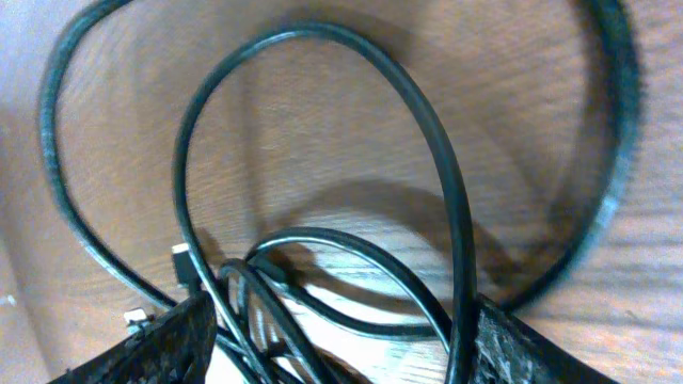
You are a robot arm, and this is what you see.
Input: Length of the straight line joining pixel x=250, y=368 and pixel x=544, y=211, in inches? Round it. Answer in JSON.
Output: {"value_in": 6}
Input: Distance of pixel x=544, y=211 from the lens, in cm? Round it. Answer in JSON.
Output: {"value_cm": 9}
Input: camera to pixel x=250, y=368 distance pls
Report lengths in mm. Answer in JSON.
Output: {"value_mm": 175}
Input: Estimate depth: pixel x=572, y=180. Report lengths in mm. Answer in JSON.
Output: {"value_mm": 84}
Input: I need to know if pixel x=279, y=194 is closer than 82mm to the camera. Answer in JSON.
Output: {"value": false}
